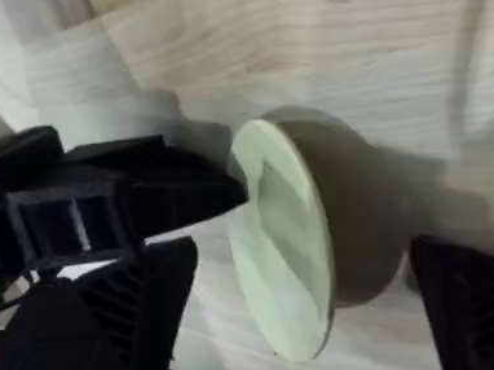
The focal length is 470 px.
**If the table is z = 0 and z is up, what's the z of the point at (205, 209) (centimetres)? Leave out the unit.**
3.7

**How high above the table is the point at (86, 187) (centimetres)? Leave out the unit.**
8.0

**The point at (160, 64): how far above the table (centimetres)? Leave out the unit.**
0.0

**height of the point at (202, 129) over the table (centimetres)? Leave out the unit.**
0.0

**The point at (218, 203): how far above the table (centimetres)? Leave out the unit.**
2.9

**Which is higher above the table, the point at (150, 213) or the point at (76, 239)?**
point at (76, 239)

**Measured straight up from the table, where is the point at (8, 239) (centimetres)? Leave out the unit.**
10.6

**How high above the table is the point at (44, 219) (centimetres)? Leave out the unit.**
9.5

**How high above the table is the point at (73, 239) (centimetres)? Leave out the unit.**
8.9

